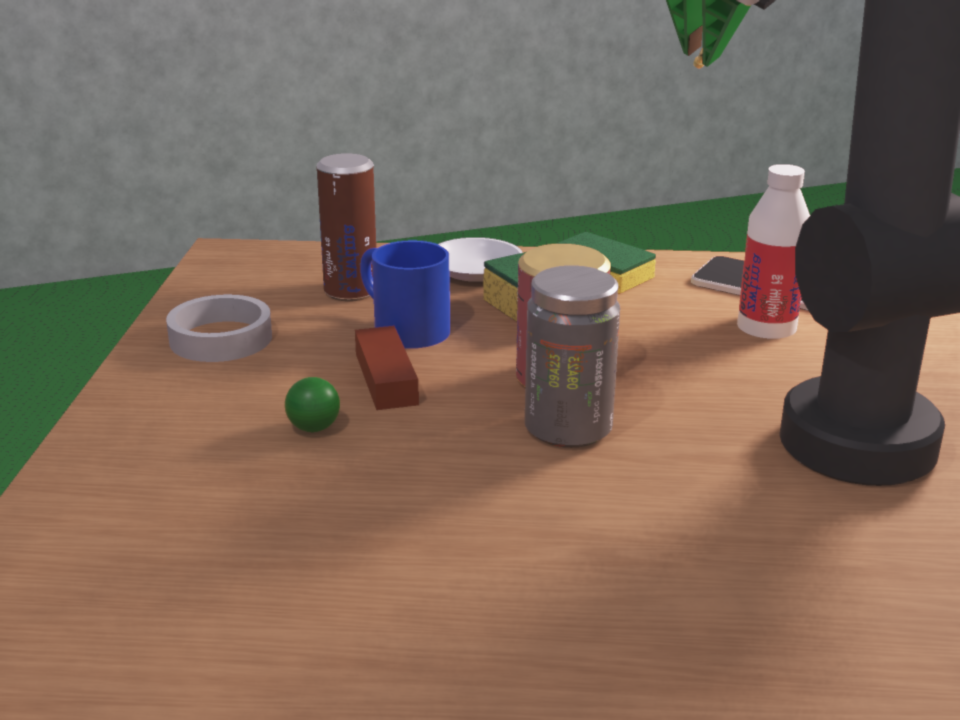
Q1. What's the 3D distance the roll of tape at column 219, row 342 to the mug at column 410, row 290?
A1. 6.7in

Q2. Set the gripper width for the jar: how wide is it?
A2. 2.6in

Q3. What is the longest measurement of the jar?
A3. 5.4in

